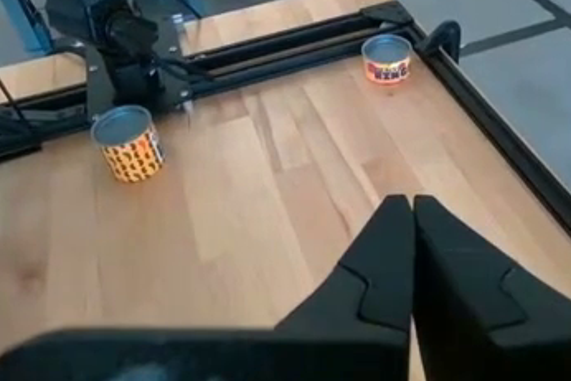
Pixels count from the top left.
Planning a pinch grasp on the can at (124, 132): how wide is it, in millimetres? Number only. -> 57
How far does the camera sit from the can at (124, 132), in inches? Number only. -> 22.6
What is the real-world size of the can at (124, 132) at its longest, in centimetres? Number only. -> 8.5
